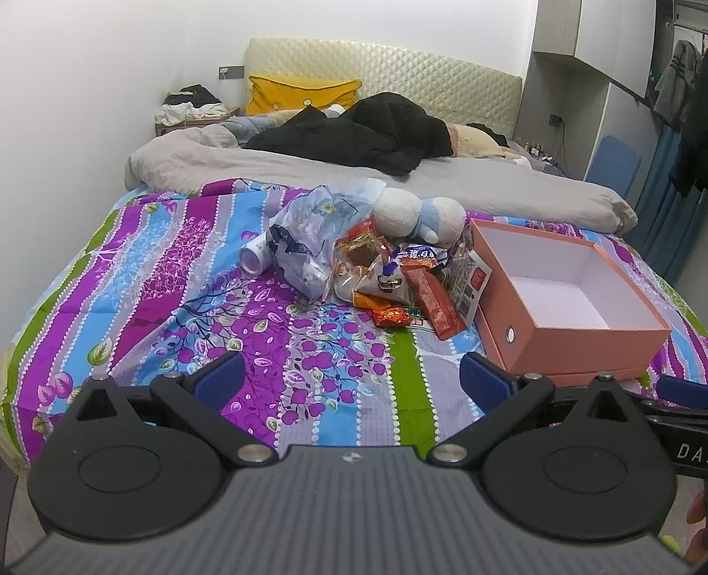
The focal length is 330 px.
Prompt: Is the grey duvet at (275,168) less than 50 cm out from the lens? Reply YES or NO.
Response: NO.

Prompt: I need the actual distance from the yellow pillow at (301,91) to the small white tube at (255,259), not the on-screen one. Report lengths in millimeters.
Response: Around 1549 mm.

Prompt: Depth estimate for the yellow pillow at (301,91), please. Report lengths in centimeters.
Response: Somewhere near 168.7 cm.

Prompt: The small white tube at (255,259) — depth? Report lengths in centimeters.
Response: Estimated at 55.3 cm.

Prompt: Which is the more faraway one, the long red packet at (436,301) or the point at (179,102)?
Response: Farther: the point at (179,102)

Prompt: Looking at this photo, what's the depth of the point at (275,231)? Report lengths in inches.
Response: The depth is 20.2 in.

